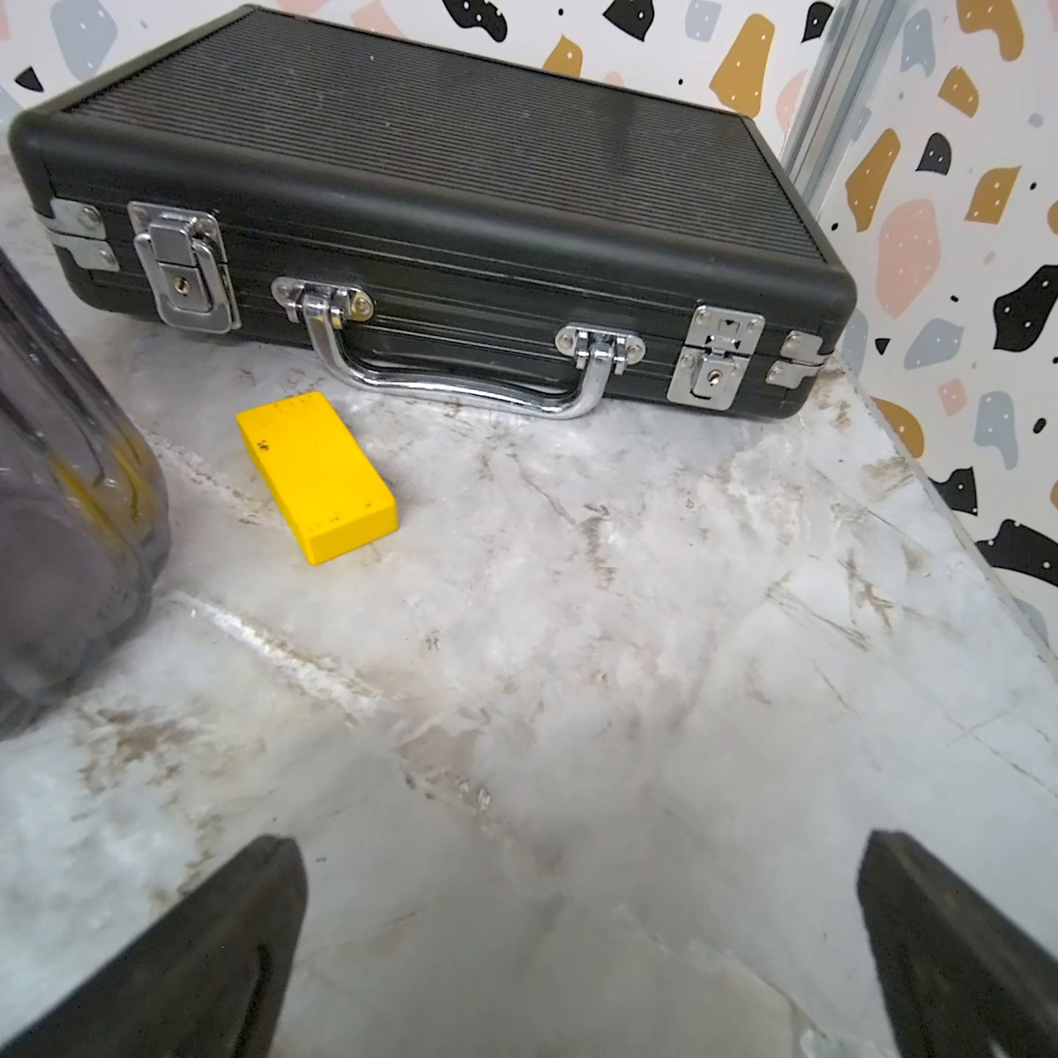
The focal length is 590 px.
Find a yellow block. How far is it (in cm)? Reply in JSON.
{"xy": [336, 501], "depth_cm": 18.8}
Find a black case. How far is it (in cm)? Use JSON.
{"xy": [524, 204], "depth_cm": 21.2}
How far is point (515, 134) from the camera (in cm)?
25.9
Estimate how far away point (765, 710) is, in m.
0.189
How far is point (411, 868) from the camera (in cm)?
14.3
